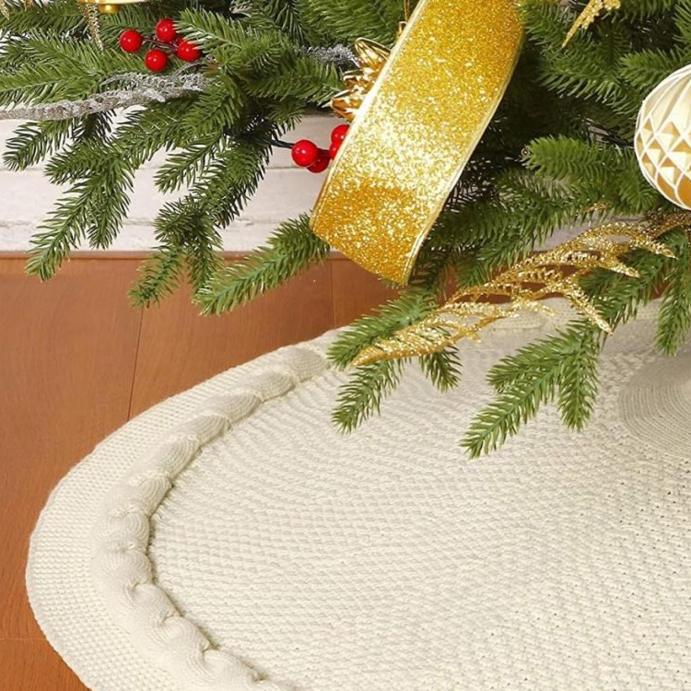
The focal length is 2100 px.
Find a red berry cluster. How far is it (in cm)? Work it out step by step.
Pixel: (160, 45)
Edge pixels: (119, 40), (200, 52)
Size in the image = sqrt((200 - 119)^2 + (52 - 40)^2) = 82 px
Real size: about 4.7 cm
Depth = focal length * real size / size in the image = 2100 * 4.7 / 82 = 120.4 cm
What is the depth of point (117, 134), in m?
1.243
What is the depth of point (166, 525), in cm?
144.6
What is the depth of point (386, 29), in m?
1.199
